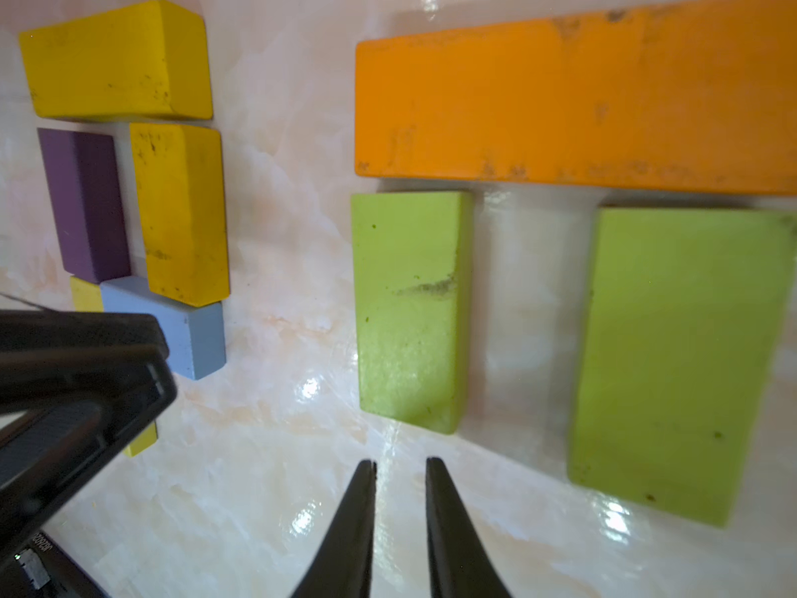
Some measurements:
the purple block at pixel column 76, row 154 span across: 1.2in
farthest of the purple block at pixel column 76, row 154 and the green block at pixel column 691, row 279: the purple block
depth at the yellow block at pixel column 113, row 65: 4.5in
the green block at pixel column 691, row 279 length estimate: 2.3in
estimated depth of the orange block at pixel column 694, row 96: 2.3in
